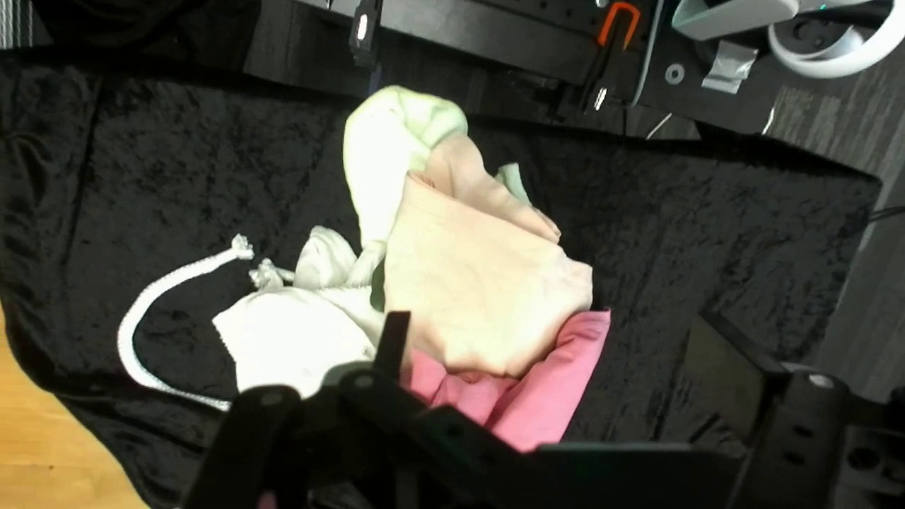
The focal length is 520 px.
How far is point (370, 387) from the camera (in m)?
0.112
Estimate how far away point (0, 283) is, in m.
0.524
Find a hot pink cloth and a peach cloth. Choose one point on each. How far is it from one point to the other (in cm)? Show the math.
Hot pink cloth: at (523, 408), depth ≈ 43.4 cm
Peach cloth: at (491, 287), depth ≈ 46.2 cm
Difference across the image ≈ 10.3 cm
Depth difference = 46.2 - 43.4 = 2.8 cm
Distance = √(difference across the image² + depth difference²) = √(10.3² + 2.8²) = 10.7 cm
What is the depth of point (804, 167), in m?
0.560
